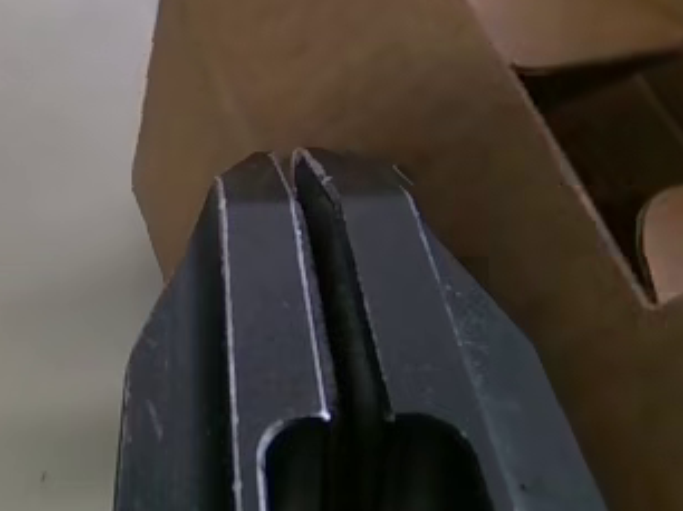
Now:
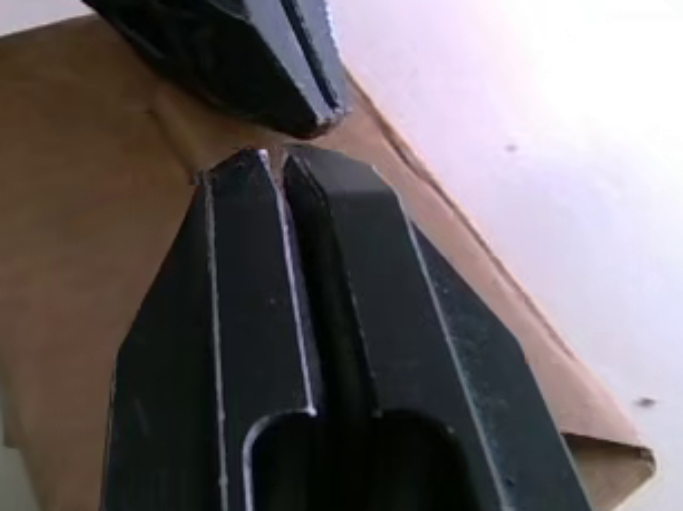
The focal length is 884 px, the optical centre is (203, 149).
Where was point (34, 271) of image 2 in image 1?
hidden
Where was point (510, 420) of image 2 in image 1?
on the gripper
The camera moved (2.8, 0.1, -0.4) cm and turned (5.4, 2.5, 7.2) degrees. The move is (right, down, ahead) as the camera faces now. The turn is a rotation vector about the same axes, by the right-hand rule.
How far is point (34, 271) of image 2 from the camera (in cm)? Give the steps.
In image 1: hidden, so can't triangulate
Depth by eye ≈ 11.4 cm
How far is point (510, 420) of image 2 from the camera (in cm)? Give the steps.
In image 1: it moves with the camera, so can't triangulate
Depth by eye ≈ 6.0 cm
